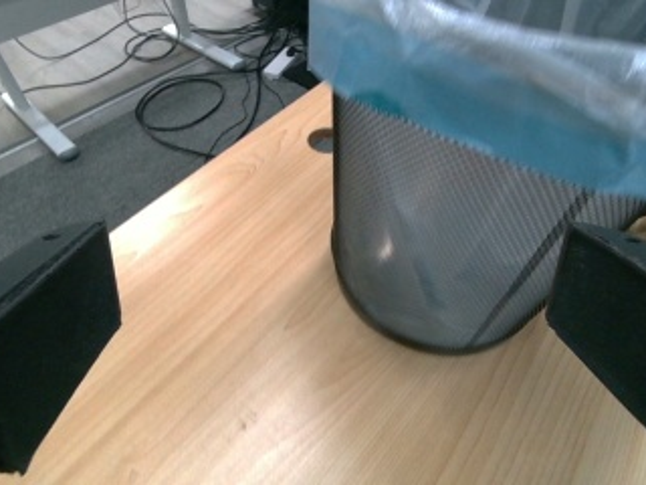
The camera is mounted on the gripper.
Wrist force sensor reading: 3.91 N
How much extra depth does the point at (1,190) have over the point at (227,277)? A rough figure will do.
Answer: 37 inches
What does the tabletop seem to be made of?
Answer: It seems to be made of light wood or a wood-effect laminate.
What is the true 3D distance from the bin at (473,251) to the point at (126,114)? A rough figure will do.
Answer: 65 inches
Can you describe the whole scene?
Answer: A gripper's two dark fingers frame a light wood-grain table with a dark mesh bin on it, lined with a translucent blue bag. Beyond the table's edge, black cables lie across a grey floor covering and a paler floor. Light-coloured metal legs of other furniture stand in the background.
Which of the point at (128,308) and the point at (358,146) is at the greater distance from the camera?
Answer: the point at (128,308)
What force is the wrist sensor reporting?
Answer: 3.91 N
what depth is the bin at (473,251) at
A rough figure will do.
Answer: 10 inches
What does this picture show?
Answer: A dark mesh bin with a bluish plastic liner stands on a light wood-grain table, with dark gripper fingers at both sides of the view.
